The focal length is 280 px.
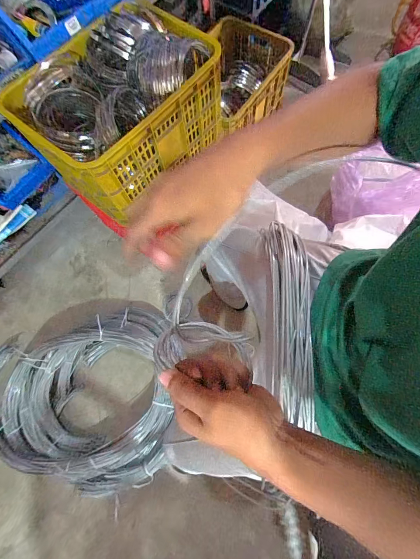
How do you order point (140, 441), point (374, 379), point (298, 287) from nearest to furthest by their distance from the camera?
point (374, 379), point (298, 287), point (140, 441)

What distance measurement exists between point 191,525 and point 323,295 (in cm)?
107.3

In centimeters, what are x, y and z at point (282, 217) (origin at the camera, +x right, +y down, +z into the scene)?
(28.2, -24.0, 106.6)

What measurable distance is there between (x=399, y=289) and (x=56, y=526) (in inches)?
51.78

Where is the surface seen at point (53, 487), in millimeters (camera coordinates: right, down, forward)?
(-556, 742, 1106)

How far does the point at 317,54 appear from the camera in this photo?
1571mm

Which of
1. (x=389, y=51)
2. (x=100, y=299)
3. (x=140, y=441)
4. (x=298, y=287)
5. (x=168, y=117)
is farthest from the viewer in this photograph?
(x=389, y=51)

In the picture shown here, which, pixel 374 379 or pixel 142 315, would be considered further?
pixel 142 315

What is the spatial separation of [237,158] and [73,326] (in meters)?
0.958

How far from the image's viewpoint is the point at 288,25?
1.439 metres

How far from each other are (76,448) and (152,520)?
369 mm

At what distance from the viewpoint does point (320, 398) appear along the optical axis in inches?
16.86

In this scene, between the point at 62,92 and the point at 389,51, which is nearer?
the point at 62,92

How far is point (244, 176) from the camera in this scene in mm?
1258

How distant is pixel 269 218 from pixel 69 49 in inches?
30.83

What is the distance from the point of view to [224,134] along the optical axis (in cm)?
104.7

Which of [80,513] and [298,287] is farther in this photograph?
[80,513]

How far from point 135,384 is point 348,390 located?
954 mm

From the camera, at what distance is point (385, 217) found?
85.7cm

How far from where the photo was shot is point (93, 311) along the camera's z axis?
1245 millimetres

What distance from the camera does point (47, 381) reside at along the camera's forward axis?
3.648 feet

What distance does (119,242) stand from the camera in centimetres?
136.7

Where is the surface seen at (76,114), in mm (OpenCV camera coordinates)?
(-394, -493, 845)
